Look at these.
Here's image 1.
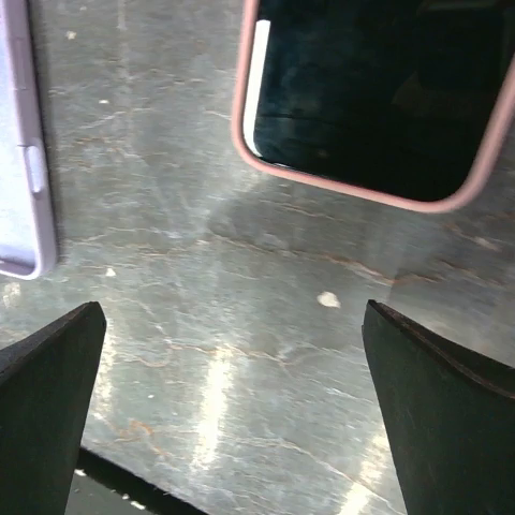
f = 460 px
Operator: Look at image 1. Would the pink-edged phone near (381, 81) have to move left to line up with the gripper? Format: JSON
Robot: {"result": true}
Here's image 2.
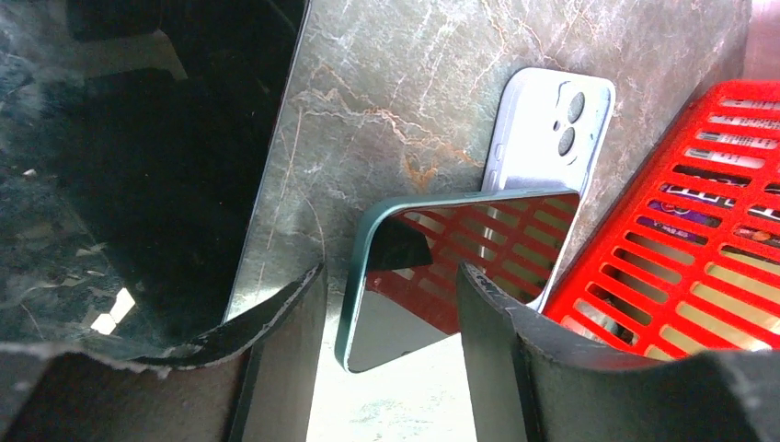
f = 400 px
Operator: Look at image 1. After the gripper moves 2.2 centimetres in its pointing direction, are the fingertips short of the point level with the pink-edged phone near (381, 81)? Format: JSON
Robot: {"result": true}
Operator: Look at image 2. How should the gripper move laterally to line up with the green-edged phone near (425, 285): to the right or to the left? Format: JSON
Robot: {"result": "right"}
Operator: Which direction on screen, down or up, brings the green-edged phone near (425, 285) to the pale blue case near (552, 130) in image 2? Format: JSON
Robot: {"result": "up"}
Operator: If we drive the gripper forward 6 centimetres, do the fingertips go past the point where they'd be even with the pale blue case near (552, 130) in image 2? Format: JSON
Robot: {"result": false}
